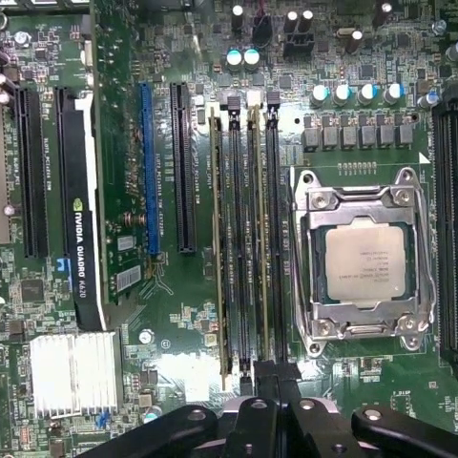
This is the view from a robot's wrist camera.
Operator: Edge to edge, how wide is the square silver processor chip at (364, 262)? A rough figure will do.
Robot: ~4 centimeters
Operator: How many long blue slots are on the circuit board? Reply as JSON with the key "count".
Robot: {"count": 1}
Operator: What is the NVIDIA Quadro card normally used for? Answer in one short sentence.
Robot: It processes graphics and sends images to a display.
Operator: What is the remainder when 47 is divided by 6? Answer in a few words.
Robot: The remainder is 5
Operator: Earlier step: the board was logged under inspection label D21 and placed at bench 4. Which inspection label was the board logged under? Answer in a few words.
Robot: Label D21
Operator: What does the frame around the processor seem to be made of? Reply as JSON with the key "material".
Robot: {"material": "metal"}
